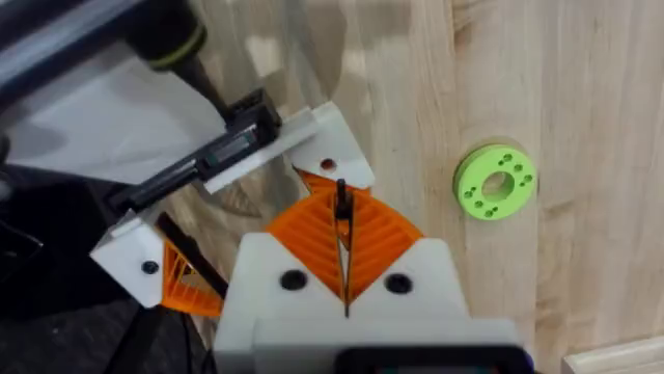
- Please report the distance between the lens and pixel (615, 337). Roughly is fine. Don't use digits.
- fifty-seven centimetres
- Is the white holder at (337, 156) at less than 10 centimetres from the camera? True or false?
- false
- Need depth of pixel (618, 285) from the camera. Roughly is fine. Don't use digits.
- fifty-two centimetres
- How much deeper does the thin black screw at (341, 192) sit in the image than pixel (85, 68)? Roughly is fine. Don't use digits.
- eight centimetres
- how far apart the thin black screw at (341, 192) and the white holder at (337, 156)
Roughly is fine. Don't use digits.
- five centimetres
